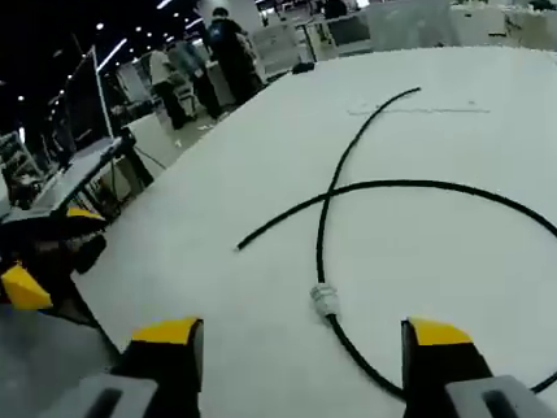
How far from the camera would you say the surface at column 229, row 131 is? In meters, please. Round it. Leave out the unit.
0.51
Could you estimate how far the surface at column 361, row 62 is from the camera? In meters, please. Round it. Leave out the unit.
0.59
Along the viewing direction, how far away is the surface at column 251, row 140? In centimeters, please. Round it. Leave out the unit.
45
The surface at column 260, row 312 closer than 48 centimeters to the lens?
Yes
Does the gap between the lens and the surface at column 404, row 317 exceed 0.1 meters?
Yes
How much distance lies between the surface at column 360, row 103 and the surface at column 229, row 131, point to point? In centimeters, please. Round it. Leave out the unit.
25
